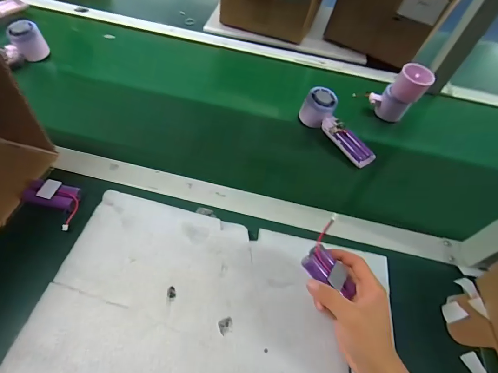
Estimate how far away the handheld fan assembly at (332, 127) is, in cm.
55.7
